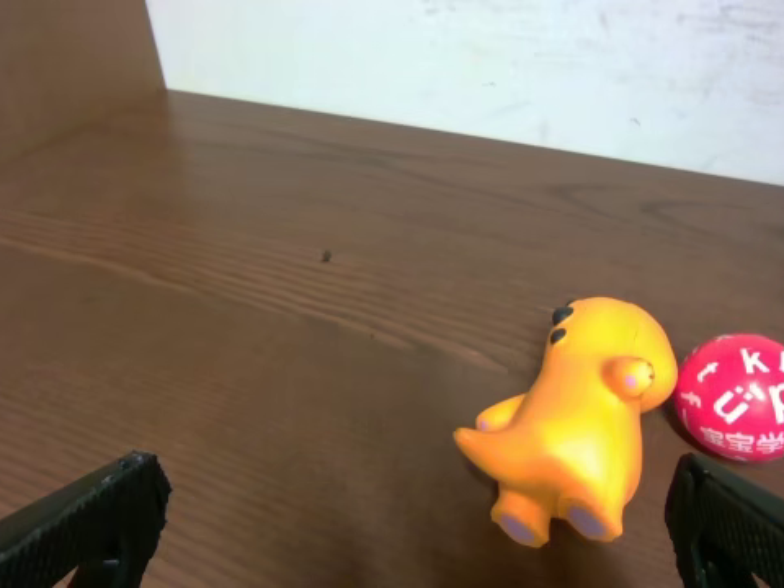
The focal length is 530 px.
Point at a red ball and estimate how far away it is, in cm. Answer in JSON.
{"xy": [747, 391], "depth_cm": 24.5}
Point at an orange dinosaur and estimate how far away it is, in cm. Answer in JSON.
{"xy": [554, 443], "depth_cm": 21.0}
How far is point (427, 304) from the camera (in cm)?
37.1
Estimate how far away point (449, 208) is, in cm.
47.5
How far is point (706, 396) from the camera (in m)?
0.26
